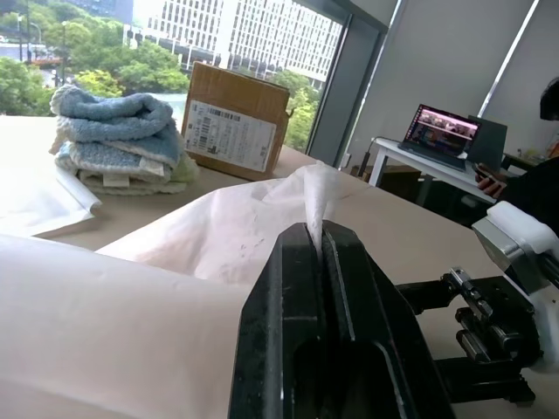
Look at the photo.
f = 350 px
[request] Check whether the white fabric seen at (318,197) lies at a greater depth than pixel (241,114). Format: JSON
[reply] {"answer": false}
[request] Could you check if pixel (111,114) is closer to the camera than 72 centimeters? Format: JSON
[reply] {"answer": true}
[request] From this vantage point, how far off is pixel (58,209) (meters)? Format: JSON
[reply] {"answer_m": 0.287}
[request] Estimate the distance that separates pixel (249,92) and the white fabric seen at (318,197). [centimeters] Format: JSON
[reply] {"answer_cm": 39.6}
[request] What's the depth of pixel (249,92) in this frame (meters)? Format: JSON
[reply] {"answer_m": 0.458}
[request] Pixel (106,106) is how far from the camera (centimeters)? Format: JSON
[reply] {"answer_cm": 35.2}
